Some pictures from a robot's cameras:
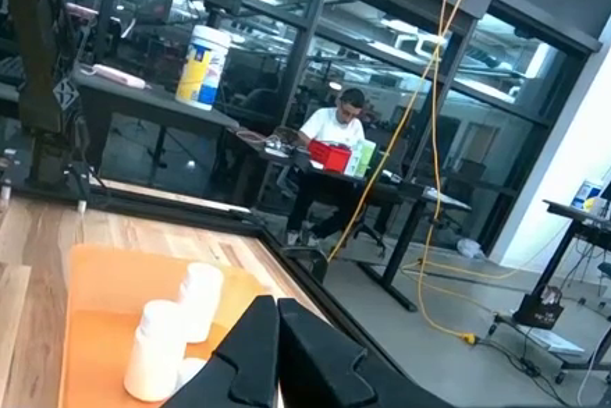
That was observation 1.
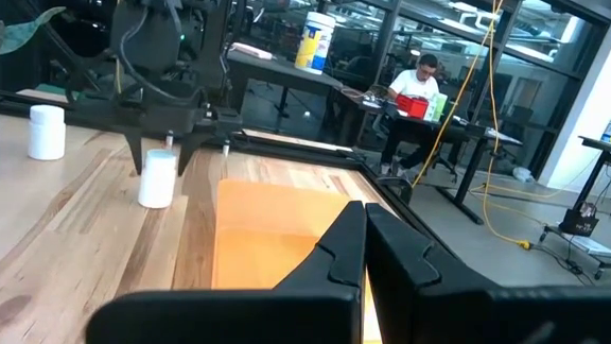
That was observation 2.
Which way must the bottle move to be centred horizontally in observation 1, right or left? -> right
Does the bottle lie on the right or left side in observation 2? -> left
